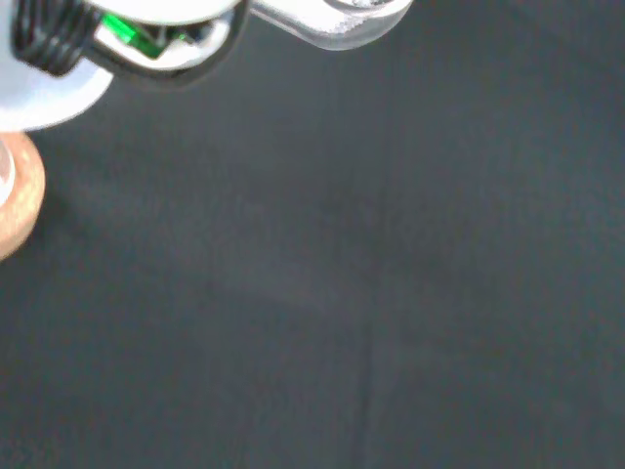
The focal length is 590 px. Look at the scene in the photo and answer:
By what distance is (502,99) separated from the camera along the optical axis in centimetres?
58.7

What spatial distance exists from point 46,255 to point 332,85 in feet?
0.842

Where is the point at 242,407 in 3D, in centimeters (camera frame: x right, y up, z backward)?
(-4.2, -9.9, -34.3)

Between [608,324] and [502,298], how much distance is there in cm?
13.0

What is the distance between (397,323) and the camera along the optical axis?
422mm

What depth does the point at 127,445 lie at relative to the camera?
0.306 meters

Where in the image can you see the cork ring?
(15,200)

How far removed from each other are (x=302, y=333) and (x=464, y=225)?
188 mm

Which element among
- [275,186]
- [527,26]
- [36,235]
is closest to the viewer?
[36,235]

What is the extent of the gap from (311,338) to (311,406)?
4.2cm

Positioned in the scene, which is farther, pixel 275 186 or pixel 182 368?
pixel 275 186

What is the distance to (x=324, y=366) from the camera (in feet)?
1.245

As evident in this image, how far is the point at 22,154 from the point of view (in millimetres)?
302

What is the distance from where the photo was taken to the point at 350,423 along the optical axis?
1.229 feet

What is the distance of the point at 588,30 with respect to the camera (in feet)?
2.396

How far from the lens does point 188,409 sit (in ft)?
1.074

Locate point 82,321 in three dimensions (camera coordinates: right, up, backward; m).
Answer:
(-0.122, -0.046, -0.316)

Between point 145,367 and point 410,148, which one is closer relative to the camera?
point 145,367
